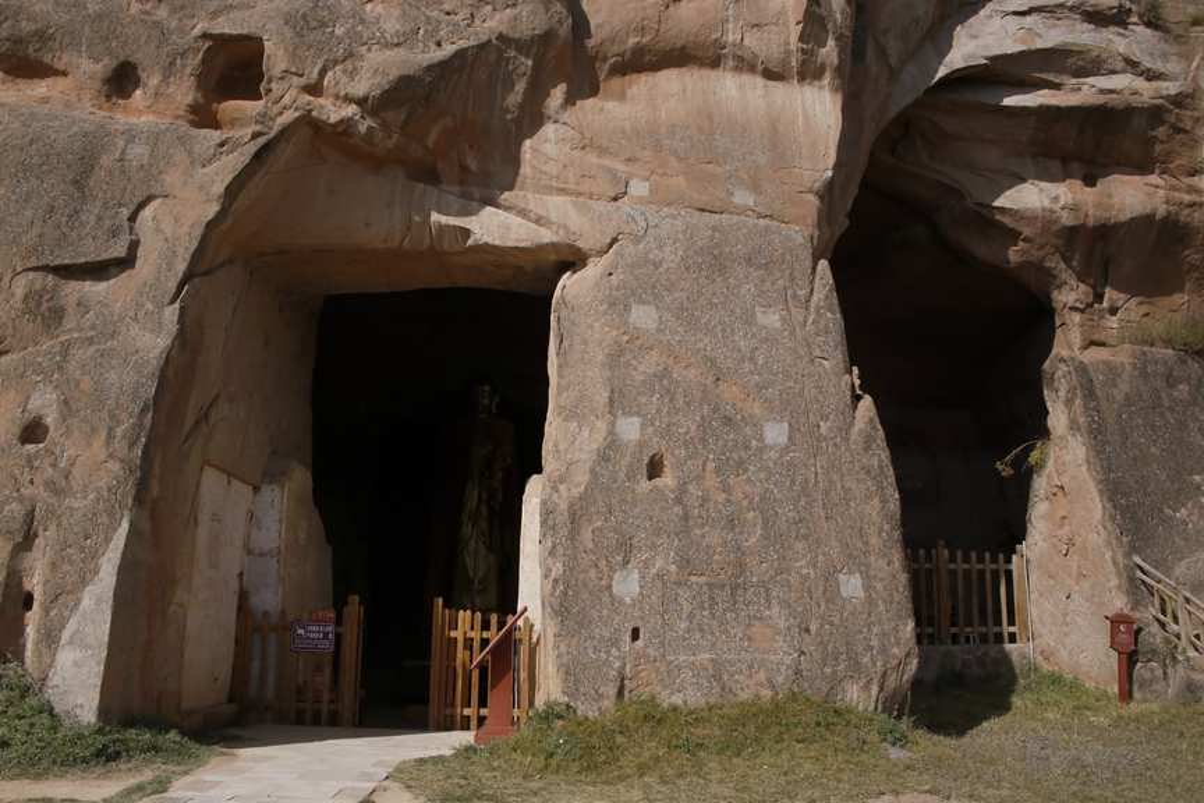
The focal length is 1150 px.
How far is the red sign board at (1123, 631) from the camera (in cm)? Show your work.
Endpoints: (1122, 613), (1122, 653)
Real span ≈ 35.1 cm
Apparent span = 653 − 613 = 40 px
Depth = focal length × real span / apparent span = 1150 × 35.1 / 40 = 1009.1 cm
